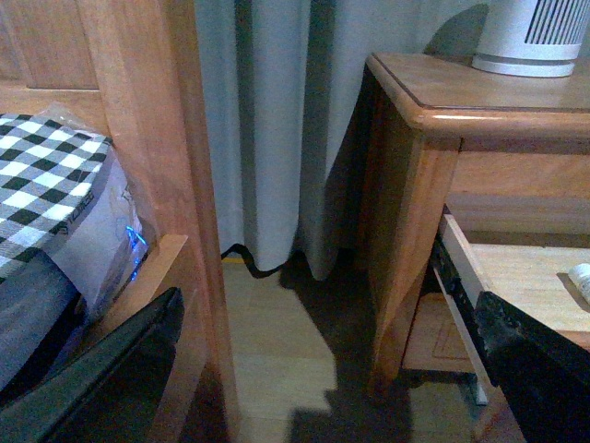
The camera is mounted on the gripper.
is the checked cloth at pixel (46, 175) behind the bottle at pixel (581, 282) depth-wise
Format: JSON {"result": false}
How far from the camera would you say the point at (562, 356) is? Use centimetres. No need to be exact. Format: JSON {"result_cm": 7}
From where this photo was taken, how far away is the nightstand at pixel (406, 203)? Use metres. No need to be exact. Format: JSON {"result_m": 0.41}
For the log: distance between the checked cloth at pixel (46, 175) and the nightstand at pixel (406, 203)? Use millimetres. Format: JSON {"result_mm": 336}
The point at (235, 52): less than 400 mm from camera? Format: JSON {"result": false}
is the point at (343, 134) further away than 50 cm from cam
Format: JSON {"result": true}
